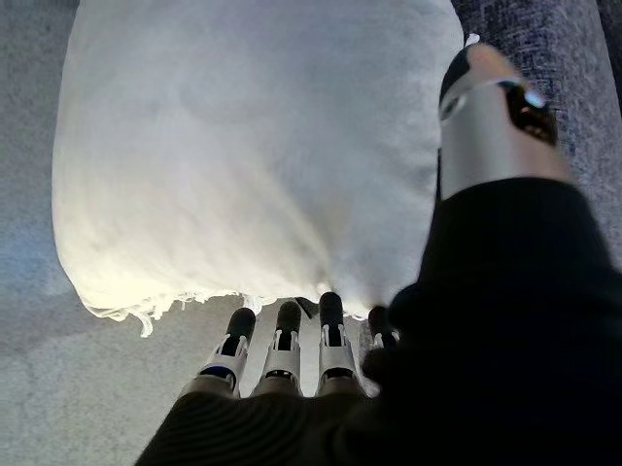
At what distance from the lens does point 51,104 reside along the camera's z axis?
0.276 m

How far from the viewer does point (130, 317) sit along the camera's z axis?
0.972ft

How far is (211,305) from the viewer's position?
345mm
